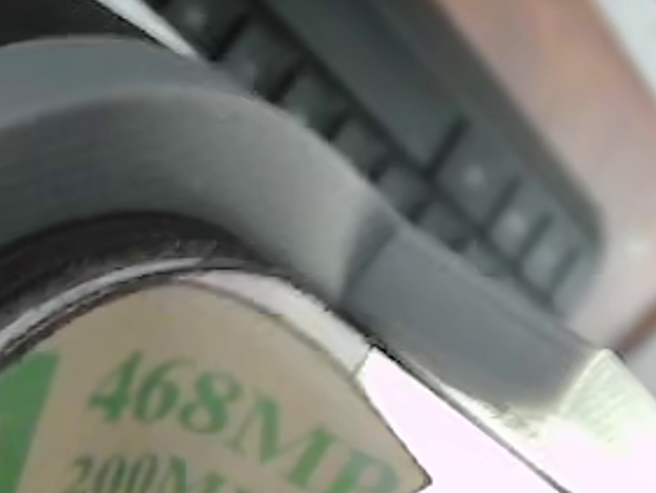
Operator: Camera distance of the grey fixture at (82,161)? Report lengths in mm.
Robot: 103 millimeters
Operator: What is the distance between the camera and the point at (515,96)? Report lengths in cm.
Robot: 68.4 centimeters
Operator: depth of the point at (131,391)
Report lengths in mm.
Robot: 103 millimeters
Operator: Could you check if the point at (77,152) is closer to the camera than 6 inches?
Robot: yep
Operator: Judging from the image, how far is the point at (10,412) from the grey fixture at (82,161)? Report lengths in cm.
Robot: 1.7 centimeters
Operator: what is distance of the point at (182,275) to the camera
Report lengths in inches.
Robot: 4.0 inches
